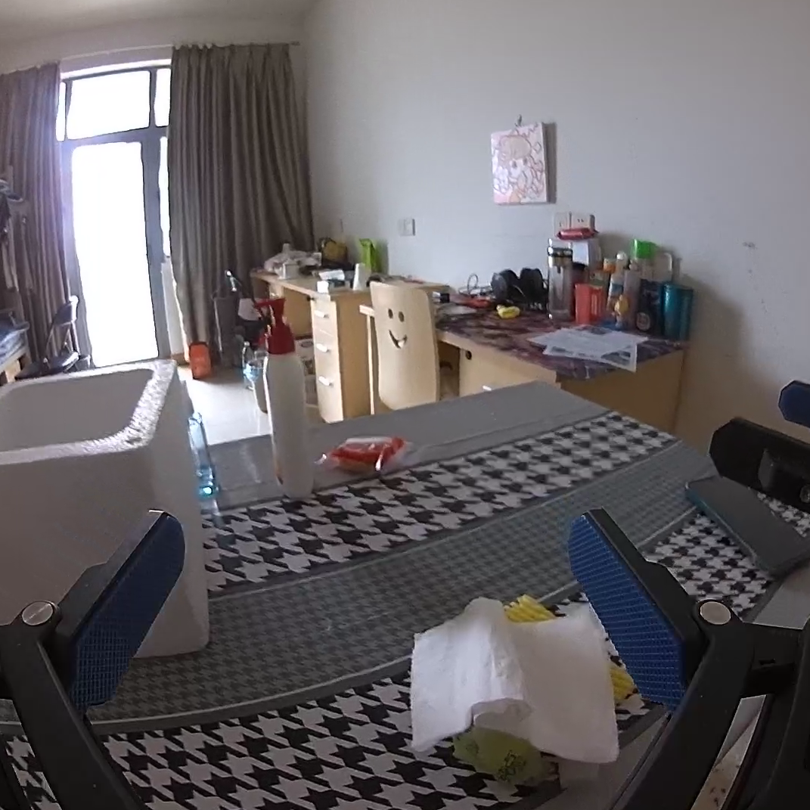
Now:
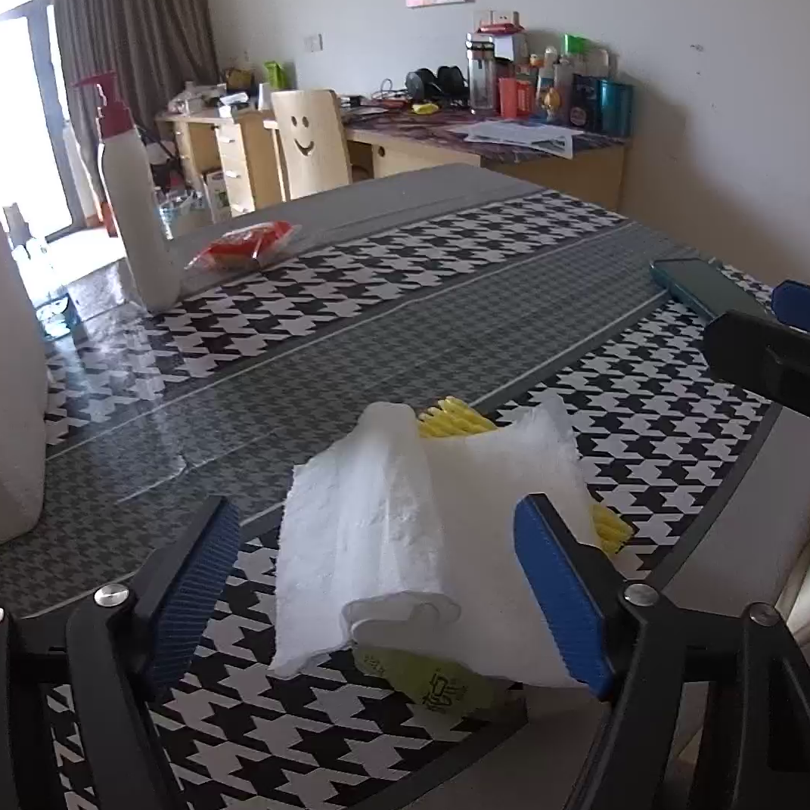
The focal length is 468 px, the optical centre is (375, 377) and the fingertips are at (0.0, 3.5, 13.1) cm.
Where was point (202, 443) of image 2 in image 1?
[344, 611]
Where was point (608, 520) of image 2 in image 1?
[621, 676]
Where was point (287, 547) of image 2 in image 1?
[416, 682]
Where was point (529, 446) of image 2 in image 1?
[575, 630]
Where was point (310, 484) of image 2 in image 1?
[430, 646]
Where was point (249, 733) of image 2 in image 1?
[378, 794]
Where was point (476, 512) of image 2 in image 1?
[538, 665]
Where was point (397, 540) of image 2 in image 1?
[499, 676]
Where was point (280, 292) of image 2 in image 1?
[397, 500]
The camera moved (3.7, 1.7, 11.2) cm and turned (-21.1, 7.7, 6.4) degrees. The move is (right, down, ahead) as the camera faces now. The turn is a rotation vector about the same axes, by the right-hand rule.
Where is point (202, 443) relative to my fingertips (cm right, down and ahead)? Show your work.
Match in image 1: (344, 611)
Lens distortion: too large to triangulate
Estimated depth ≈ 23.2 cm
Right of the camera ≈ -9.1 cm
Down from the camera ≈ 3.4 cm
From the fingertips = (right, down, depth) - fingertips = (-9.1, 3.4, 23.2) - (0.0, 3.5, 13.1) = (-9.1, -0.1, 10.1) cm
Between the fingers? no
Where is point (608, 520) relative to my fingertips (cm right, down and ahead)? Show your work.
Match in image 1: (621, 676)
Lens distortion: too large to triangulate
Estimated depth ≈ 16.4 cm
Right of the camera ≈ 9.3 cm
Down from the camera ≈ 5.7 cm
From the fingertips = (right, down, depth) - fingertips = (9.3, 5.7, 16.4) - (0.0, 3.5, 13.1) = (9.3, 2.2, 3.3) cm
Between the fingers? no
